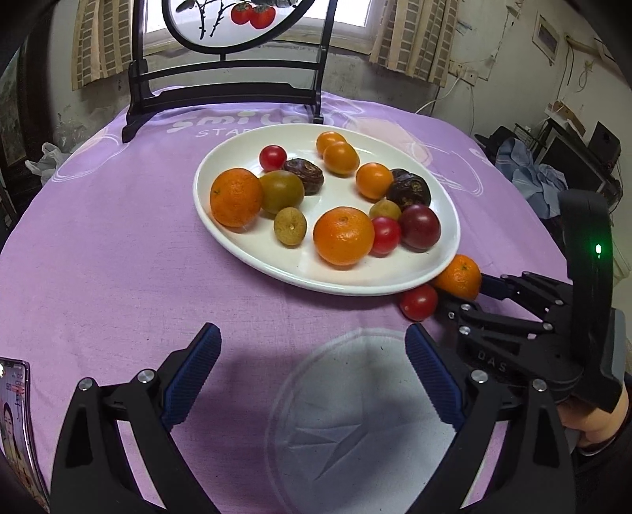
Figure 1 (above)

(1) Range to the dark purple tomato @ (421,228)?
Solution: 183 mm
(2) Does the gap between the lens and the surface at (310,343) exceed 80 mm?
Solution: yes
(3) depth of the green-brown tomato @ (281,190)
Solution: 183 mm
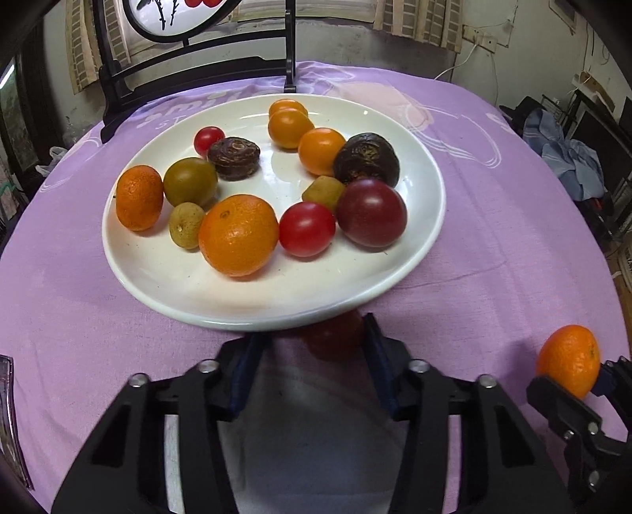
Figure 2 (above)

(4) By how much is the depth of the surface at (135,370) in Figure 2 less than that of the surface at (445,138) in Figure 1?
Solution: 321 mm
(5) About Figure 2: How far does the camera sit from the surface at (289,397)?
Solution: 105 mm
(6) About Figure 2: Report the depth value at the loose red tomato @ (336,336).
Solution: 105 mm
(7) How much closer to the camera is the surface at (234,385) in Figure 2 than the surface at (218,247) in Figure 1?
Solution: 112 mm
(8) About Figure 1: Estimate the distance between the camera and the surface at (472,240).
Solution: 244 mm
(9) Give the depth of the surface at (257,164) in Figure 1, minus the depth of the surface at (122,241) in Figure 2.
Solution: 126 mm
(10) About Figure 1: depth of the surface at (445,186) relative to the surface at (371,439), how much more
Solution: 181 mm
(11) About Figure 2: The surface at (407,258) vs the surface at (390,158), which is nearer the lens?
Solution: the surface at (407,258)
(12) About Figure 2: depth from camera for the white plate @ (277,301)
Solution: 123 mm
